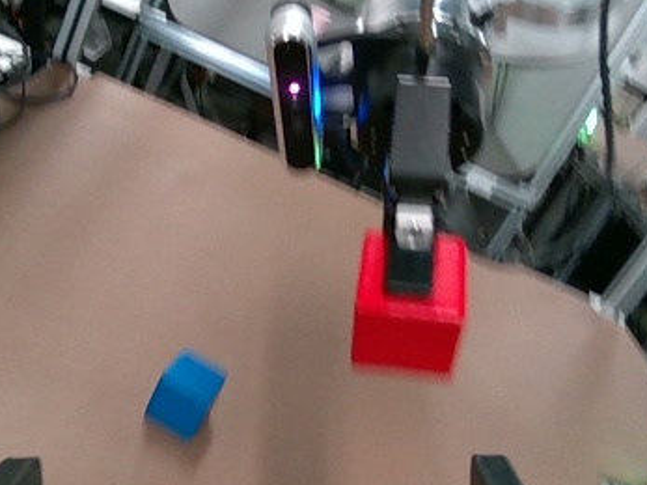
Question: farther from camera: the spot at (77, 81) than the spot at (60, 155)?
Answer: Yes

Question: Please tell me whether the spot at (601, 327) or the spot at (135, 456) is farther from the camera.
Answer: spot at (601, 327)

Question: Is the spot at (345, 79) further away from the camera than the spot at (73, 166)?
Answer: No

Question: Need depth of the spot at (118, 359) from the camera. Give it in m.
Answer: 0.708

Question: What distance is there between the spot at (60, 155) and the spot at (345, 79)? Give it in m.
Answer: 0.645

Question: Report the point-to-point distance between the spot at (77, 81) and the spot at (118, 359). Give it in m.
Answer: 0.713

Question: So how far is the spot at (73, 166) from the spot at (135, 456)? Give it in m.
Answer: 0.500

